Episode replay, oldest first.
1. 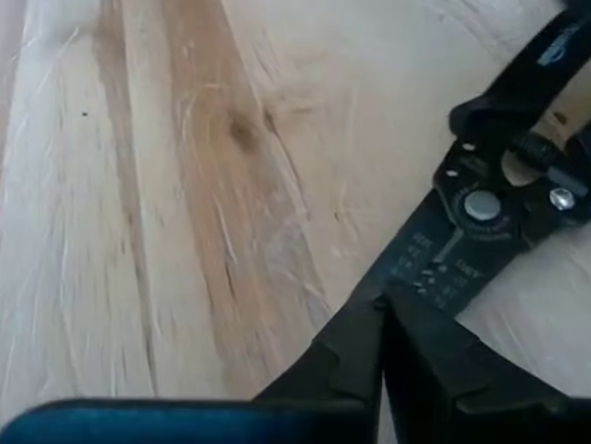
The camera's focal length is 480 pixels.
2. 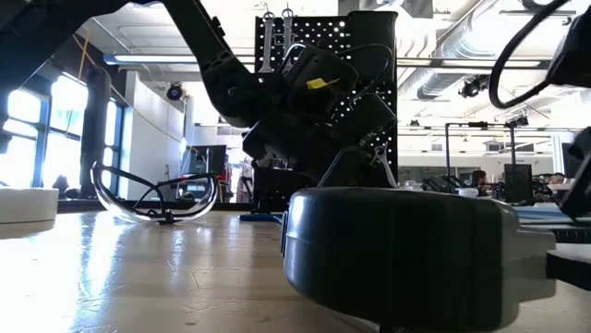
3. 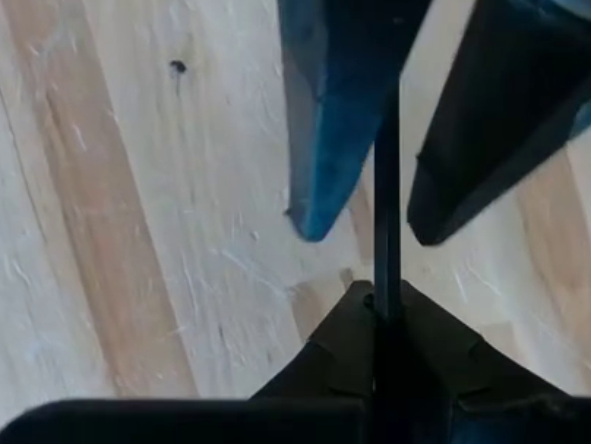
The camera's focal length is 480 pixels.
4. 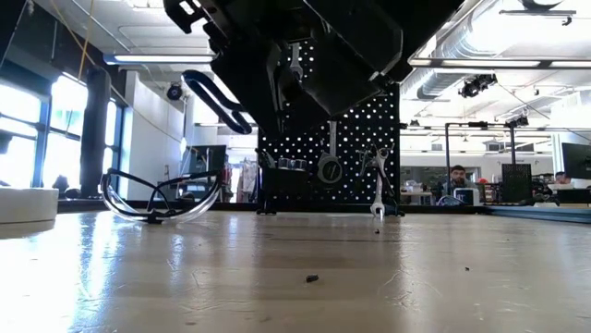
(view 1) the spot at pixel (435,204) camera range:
103 mm
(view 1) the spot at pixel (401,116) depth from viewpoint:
129 mm
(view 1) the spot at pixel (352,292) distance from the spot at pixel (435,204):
27 mm
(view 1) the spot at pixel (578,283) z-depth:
98 mm
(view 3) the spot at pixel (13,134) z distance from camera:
191 mm
